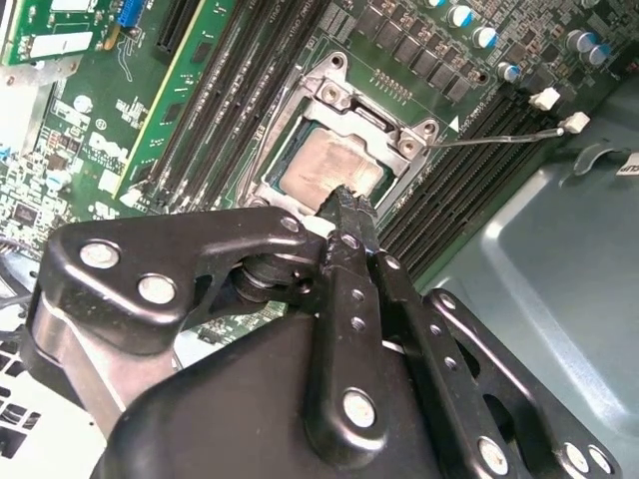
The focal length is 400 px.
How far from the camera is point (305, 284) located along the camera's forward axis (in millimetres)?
114

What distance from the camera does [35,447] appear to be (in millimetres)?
220

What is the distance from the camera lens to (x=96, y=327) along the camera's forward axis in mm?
66

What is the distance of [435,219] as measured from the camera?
8.77 inches

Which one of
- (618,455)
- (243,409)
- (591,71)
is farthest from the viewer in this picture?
(591,71)

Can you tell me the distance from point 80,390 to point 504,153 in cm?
20.5

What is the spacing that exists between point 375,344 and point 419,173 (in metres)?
0.148

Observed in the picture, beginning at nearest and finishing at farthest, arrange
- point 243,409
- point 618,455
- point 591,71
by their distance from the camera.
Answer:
point 243,409, point 618,455, point 591,71

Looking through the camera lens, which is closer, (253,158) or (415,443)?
(415,443)

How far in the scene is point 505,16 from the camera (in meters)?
0.173

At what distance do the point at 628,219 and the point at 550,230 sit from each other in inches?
1.36

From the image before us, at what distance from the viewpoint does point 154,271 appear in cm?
7.2

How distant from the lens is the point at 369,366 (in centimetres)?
7.4

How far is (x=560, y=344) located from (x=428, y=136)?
0.111 meters

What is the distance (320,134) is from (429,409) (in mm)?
143

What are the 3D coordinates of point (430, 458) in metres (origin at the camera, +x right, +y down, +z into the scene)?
(0.020, 0.039, 0.069)

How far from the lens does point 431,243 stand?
0.230m

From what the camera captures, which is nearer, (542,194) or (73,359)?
(73,359)

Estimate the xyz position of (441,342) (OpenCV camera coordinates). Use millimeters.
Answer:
(29, 24, 91)

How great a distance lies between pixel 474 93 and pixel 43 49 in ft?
0.579

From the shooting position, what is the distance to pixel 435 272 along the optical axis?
24.1cm

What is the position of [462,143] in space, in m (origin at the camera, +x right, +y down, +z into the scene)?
(0.064, -0.042, 0.175)

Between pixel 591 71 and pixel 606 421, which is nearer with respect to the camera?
pixel 606 421
